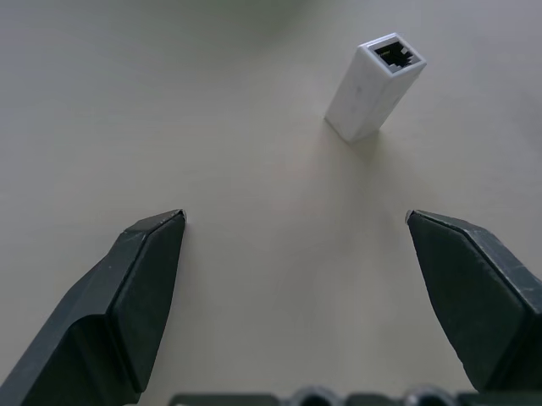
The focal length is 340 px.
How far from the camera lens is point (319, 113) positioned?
0.131m

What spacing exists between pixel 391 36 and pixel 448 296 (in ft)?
0.265

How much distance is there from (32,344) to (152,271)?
0.025 meters

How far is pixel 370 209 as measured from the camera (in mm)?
118

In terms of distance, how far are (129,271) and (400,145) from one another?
111 mm

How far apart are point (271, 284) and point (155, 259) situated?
0.037 m

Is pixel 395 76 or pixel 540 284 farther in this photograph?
pixel 395 76

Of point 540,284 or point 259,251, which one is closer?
point 540,284

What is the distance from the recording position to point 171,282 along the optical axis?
0.277ft

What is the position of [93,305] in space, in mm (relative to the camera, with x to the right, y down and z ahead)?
(-32, 18, 59)

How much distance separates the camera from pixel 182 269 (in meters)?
0.097

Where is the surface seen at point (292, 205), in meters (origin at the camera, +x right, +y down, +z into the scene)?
(0.007, 0.000, 0.112)

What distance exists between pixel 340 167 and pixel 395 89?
3.2 centimetres

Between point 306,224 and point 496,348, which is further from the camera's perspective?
point 306,224

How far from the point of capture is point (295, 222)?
0.359 ft

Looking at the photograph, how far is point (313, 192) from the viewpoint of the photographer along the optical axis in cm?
11.6

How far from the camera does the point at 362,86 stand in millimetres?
110

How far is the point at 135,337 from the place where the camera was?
6.5 centimetres

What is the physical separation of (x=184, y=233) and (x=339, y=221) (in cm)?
5.1

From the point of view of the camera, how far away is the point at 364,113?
114 mm

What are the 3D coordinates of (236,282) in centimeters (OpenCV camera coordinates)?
(-1.0, 2.3, 9.8)
